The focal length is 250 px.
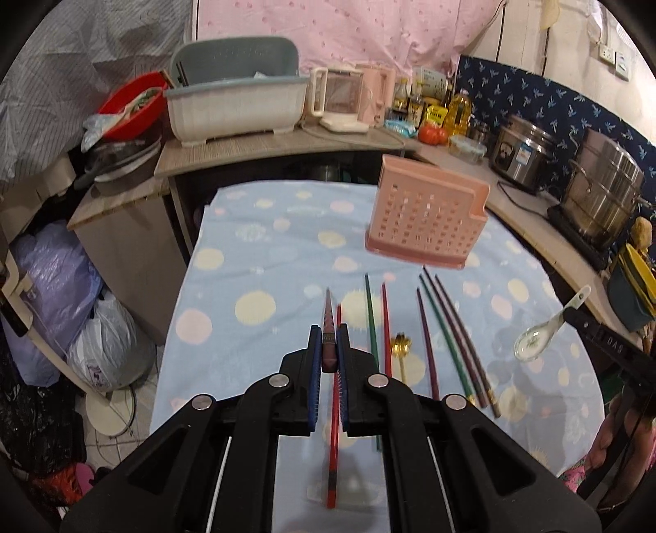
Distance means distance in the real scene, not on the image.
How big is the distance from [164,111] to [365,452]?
0.942 meters

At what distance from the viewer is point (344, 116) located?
28.27 inches

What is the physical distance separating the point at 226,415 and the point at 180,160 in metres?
0.630

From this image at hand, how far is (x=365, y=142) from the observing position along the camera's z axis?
26.58 inches

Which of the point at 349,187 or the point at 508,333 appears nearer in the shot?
the point at 508,333

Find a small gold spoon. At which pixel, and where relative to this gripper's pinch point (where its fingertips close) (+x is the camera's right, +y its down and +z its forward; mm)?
(401, 348), offset (85, 62, 147)

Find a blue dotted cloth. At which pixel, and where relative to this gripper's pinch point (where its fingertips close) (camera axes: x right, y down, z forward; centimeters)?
(267, 262), offset (-9.0, -4.0, 23.5)

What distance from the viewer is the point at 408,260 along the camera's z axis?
1.319 feet

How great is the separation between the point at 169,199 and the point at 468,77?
1485 millimetres

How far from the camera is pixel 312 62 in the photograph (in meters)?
0.724

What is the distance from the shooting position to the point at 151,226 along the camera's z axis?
582mm

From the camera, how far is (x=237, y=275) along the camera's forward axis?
13.36 inches

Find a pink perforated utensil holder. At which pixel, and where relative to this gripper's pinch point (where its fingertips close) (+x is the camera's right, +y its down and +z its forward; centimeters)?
(427,221), offset (14.7, -10.2, 22.4)

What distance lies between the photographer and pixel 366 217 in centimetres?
48.3

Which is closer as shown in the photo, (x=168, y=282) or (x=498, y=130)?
(x=168, y=282)

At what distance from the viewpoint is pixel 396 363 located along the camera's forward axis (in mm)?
271

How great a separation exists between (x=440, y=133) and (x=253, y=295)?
97.9cm

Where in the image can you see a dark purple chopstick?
(329, 324)

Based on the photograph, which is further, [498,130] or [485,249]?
[498,130]

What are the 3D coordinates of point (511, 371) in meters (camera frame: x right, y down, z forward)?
(0.254, 0.145, 0.260)

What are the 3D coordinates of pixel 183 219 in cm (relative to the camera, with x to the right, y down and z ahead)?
(-41.0, -13.1, 62.0)
